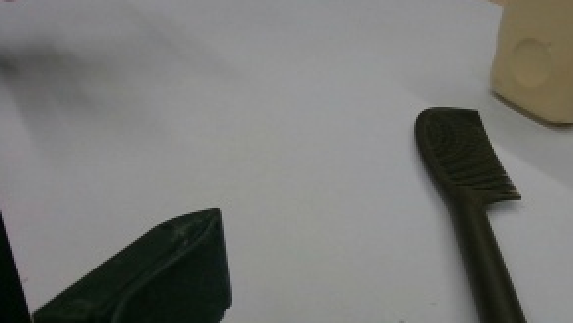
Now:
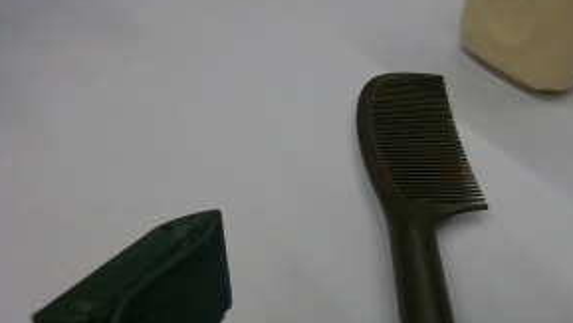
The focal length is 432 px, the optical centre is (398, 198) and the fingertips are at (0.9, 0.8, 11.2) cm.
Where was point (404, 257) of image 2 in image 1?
[464, 224]
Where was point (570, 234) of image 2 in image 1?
out of view
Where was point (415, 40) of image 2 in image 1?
[453, 86]
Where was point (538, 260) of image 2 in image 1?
[561, 236]
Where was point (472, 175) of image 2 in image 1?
[507, 176]
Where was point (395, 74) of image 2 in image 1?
[441, 108]
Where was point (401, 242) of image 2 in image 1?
[461, 214]
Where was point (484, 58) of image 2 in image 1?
[509, 99]
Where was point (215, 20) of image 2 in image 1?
[295, 66]
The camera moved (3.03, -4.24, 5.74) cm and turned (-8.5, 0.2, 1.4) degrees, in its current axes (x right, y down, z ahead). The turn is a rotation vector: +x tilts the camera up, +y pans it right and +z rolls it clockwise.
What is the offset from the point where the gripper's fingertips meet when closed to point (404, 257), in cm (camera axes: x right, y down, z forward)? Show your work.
Same point in image 1: (464, 224)
Lens distortion: small
Without the rotation = (464, 224) rotated by (8.5, -0.2, -1.4) degrees = (462, 158)
Parallax in y = 158 - 257 = -99 px
Pixels from centre = 158 - 198 = -40 px
Depth = (focal length * move down - pixels from centre * move ahead) / parallax = (432 * (-4.24) - (-40) * 5.74) / (-99) = (-1831.68 - (-229.6)) / (-99) = -1602.08 / (-99) = 16.2 cm
Right of the camera = (x - centre x) * depth / focal length = (404 - 398) * 16.2 / 432 = 0.2 cm
Down from the camera = (y - centre y) * depth / focal length = (257 - 198) * 16.2 / 432 = 2.2 cm
Offset = (right, down, depth) - fingertips = (0.2, 2.2, 16.2) - (0.9, 0.8, 11.2) = (-0.7, 1.4, 5.0) cm
Between the fingers? no
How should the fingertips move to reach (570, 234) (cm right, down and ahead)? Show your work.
Same point in image 1: out of view, so can't triangulate
Estimated depth: about 18.7 cm
Right of the camera = (x - centre x) * depth / focal length = (570 - 398) * 18.7 / 432 = 7.4 cm
Down from the camera = (y - centre y) * depth / focal length = (234 - 198) * 18.7 / 432 = 1.6 cm
Offset = (right, down, depth) - fingertips = (7.4, 1.6, 18.7) - (0.9, 0.8, 11.2) = (6.5, 0.8, 7.5) cm
Between the fingers? no
